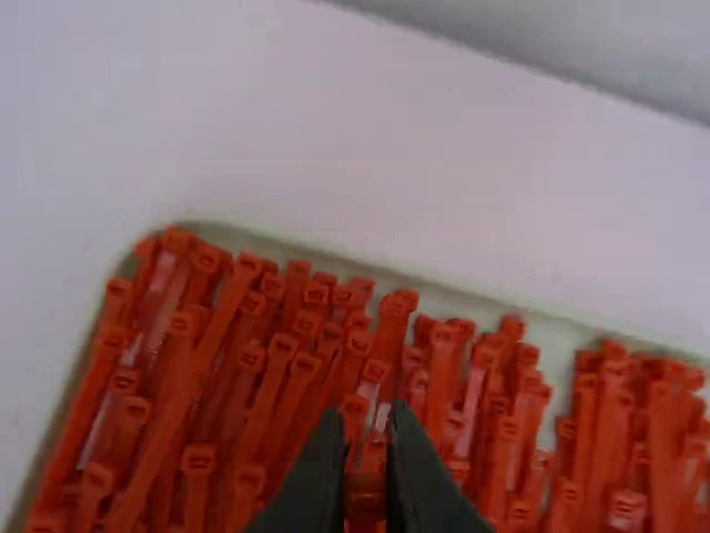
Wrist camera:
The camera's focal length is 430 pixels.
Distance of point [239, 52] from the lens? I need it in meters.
About 0.192 m.
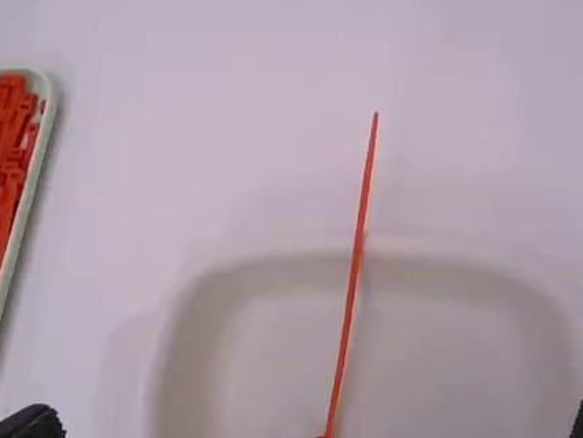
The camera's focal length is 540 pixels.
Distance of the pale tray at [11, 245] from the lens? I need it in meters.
About 0.328 m.
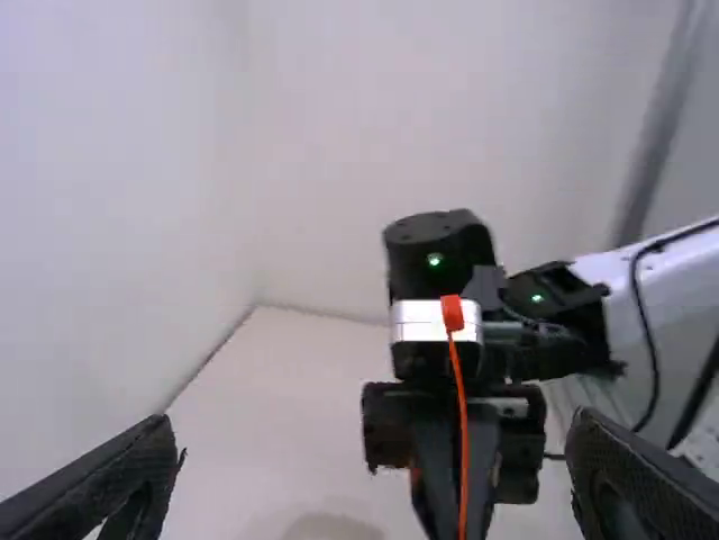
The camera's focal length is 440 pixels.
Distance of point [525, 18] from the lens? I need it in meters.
About 0.774 m.
